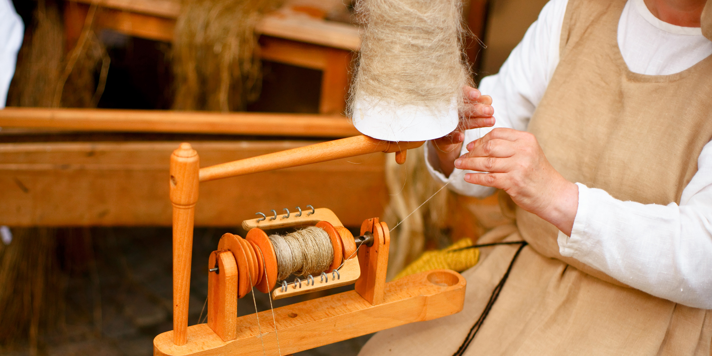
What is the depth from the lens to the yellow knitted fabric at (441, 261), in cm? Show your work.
Edges: (392, 280), (479, 249)
Actual size across the view: about 23.3 cm
Size in pixels = sqrt((479 - 392)^2 + (280 - 249)^2) = 92 px
Focal length: about 520 px
Distance = focal length * actual size / size in pixels = 520 * 23.3 / 92 = 131.7 cm
